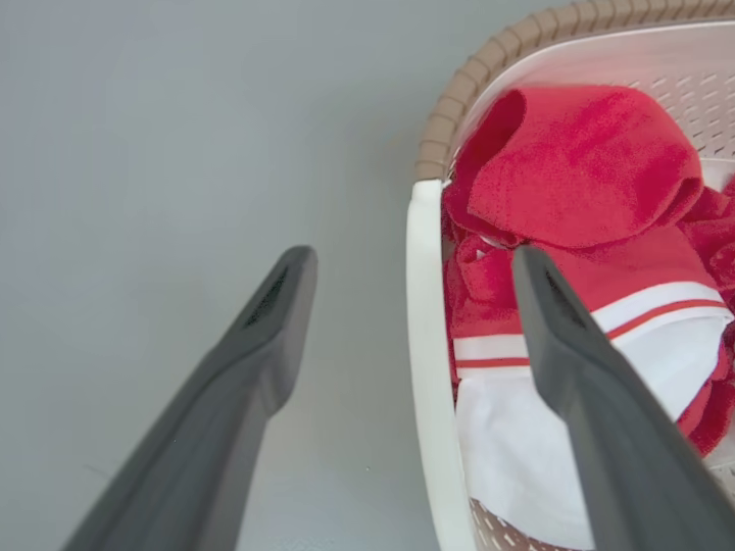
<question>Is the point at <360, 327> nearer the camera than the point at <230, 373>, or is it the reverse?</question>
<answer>point at <230, 373></answer>
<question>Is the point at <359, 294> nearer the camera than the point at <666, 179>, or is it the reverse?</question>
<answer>point at <666, 179></answer>
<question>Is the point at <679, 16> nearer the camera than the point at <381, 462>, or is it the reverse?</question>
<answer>point at <679, 16></answer>
